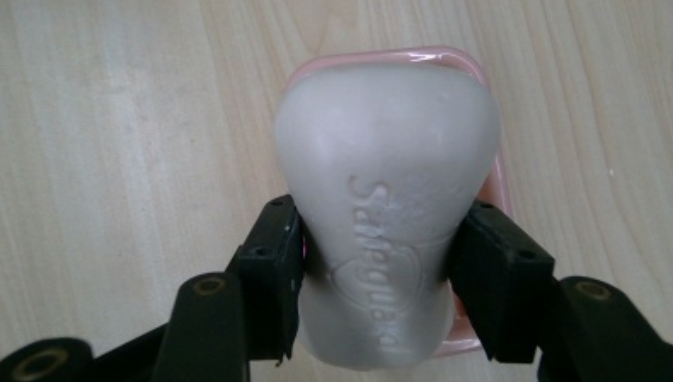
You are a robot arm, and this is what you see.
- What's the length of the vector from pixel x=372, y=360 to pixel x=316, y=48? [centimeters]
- About 14 cm.
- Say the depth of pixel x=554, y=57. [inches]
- About 7 in.
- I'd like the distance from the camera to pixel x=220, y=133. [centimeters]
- About 17 cm.
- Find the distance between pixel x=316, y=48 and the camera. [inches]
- About 7 in.
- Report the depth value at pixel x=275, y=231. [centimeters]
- About 8 cm.
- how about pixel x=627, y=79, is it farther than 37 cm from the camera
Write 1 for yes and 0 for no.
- 0
